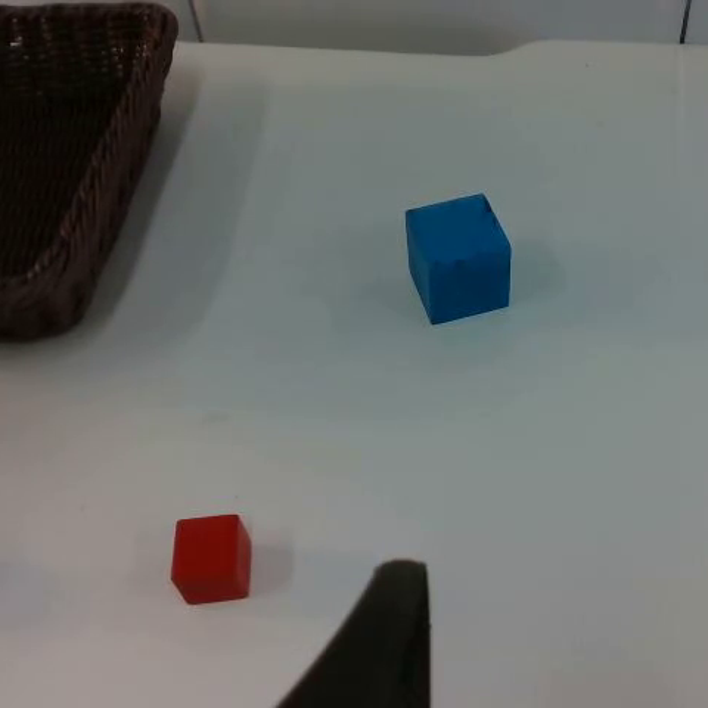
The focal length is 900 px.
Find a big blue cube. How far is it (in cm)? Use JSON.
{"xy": [456, 258], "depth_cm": 49.4}
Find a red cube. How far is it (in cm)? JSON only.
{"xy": [211, 558], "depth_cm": 40.0}
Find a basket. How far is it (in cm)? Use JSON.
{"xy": [62, 164], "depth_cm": 62.6}
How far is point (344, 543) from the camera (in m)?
0.44
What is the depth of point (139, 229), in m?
0.59
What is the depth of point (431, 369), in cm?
50.9
